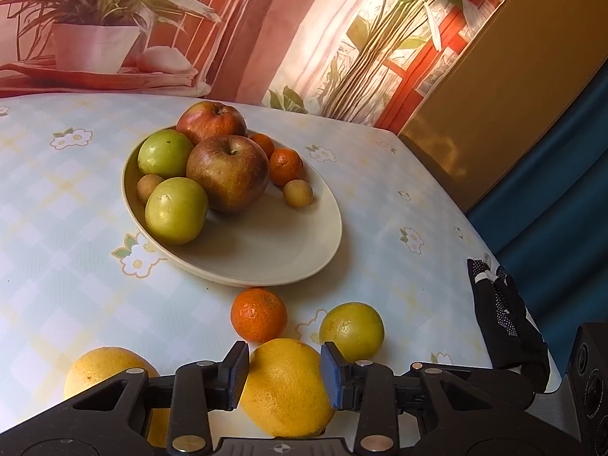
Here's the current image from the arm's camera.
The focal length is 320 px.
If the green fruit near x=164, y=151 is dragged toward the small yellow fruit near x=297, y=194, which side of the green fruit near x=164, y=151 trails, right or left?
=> Left
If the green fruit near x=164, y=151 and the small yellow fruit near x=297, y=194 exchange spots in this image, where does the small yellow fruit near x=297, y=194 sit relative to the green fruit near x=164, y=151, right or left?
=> Left
